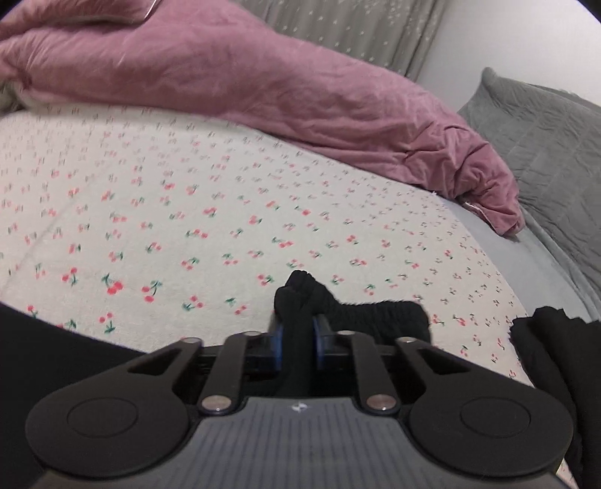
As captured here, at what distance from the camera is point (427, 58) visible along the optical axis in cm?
172.0

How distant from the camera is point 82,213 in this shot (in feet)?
0.620

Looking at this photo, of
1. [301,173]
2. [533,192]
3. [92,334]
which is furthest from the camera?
[533,192]

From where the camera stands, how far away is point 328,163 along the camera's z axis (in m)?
0.468

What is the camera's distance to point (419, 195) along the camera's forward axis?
1.690ft

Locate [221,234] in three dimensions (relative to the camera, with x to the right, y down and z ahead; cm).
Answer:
(-6.6, -1.9, 23.0)

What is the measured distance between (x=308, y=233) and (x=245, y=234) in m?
0.065

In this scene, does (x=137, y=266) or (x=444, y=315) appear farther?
(x=444, y=315)

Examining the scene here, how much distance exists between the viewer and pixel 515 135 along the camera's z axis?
86.0 cm

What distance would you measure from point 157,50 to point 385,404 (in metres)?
0.535

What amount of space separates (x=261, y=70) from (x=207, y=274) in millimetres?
388

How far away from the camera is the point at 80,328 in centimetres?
12.0

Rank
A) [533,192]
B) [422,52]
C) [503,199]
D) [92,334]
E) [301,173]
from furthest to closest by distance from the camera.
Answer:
[422,52] → [533,192] → [503,199] → [301,173] → [92,334]

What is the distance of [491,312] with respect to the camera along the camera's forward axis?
0.890ft

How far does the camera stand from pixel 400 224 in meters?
0.369

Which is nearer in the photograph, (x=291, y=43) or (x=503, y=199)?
(x=291, y=43)

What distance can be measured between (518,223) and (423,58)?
202.7 cm

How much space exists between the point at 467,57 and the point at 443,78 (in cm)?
29.9

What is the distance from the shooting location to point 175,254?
0.194 meters

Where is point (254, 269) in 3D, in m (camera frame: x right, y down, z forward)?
(-0.034, 0.010, 0.210)

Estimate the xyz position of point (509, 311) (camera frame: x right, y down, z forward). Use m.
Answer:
(0.280, 0.072, 0.288)

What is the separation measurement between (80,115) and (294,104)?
0.393 m

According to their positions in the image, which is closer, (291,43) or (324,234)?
(324,234)
